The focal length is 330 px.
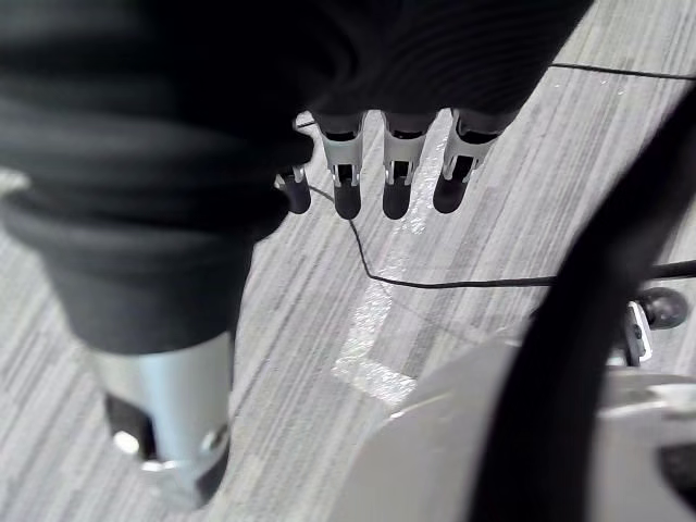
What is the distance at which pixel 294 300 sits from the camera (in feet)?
2.28

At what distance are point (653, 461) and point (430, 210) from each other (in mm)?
537

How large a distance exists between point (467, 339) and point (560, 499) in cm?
47.5

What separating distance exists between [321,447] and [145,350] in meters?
0.59

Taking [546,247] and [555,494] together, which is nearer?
[555,494]

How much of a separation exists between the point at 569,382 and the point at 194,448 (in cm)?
12.0

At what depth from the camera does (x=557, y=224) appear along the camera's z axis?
59.2cm

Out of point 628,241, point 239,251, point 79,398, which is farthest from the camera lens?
point 79,398

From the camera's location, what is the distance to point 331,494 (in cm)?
54.4

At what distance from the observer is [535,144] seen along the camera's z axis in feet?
2.08

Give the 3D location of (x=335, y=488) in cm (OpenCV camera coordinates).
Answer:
(-0.6, 35.7, 54.5)

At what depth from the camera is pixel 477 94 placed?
3.26 inches

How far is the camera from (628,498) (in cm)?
17.0

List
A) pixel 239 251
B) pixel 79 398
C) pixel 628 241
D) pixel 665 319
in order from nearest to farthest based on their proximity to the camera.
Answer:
pixel 239 251 → pixel 628 241 → pixel 665 319 → pixel 79 398

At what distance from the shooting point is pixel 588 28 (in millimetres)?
650

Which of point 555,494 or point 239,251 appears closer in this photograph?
point 239,251

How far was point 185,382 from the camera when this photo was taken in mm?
67

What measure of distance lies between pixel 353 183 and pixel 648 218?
0.12m

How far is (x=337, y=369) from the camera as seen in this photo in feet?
2.03

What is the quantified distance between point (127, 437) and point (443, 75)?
0.10 m

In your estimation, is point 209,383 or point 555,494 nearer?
point 209,383

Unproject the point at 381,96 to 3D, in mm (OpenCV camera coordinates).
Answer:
(10, -45, 82)

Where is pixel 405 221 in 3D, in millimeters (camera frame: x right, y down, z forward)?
(133, -107, 665)
